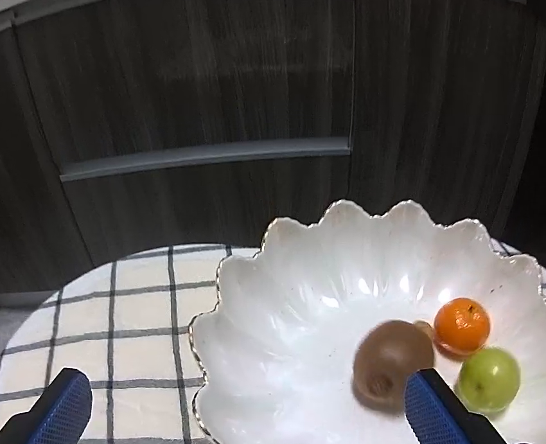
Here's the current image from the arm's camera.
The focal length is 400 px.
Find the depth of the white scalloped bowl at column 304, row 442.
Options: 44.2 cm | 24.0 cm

24.0 cm

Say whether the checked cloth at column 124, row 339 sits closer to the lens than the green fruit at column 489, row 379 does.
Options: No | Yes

No

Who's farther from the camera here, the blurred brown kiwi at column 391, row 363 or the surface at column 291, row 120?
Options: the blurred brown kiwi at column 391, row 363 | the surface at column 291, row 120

the surface at column 291, row 120

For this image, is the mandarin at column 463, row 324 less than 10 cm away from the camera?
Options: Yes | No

No

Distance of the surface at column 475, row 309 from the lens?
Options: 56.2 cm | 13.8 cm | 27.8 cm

27.8 cm

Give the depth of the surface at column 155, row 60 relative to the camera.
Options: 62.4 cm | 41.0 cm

62.4 cm

